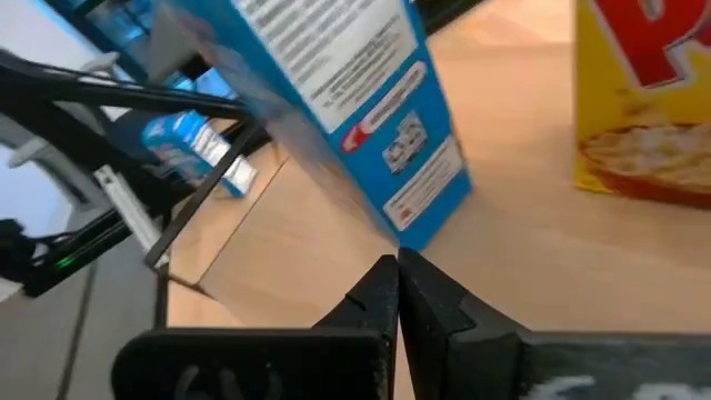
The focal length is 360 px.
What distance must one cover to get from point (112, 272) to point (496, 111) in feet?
8.292

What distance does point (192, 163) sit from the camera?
0.446 metres

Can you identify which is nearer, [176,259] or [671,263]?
[671,263]

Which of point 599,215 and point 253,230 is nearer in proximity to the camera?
point 599,215

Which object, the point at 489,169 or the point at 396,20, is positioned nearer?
the point at 396,20

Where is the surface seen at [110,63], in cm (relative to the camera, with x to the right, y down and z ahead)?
(-121.3, -65.5, 171.6)

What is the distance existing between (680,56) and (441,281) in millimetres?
75

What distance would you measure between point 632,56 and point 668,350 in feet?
0.267

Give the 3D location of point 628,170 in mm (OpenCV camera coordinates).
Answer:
(87, -10, 117)

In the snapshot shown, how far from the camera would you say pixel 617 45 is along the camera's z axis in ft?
0.286

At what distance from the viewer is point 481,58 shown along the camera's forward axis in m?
0.206

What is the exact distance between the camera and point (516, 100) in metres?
0.177

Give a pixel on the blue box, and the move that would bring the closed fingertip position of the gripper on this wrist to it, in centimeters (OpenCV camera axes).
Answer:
(346, 100), offset (-1.5, -4.7, -0.8)

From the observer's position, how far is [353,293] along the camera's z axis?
0.073m

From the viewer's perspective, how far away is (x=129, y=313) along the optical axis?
1825 mm

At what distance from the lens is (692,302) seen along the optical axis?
10.5 cm

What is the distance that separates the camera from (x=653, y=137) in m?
0.102

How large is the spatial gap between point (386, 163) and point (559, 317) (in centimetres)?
7.6
